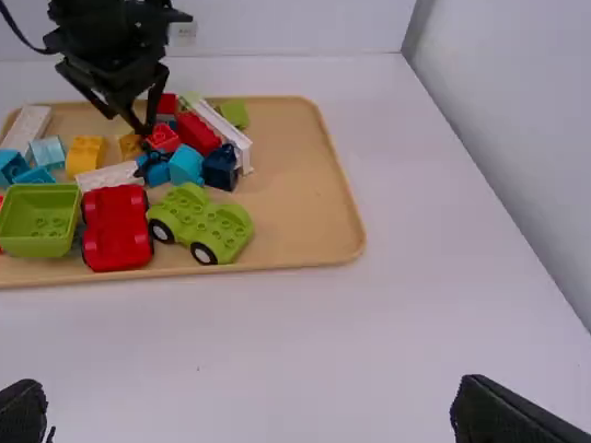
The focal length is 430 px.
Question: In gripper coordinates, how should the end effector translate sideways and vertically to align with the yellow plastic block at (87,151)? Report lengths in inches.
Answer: Left: 7.0 in; down: 1.5 in.

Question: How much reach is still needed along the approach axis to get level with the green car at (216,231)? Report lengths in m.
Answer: ~0.290 m.

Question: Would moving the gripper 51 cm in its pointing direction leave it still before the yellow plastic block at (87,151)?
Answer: No.

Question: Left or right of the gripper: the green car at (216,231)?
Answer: Left.

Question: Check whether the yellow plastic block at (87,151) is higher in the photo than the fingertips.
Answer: Yes.

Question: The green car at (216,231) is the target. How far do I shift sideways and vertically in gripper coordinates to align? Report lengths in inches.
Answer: Left: 1.3 in; down: 3.5 in.

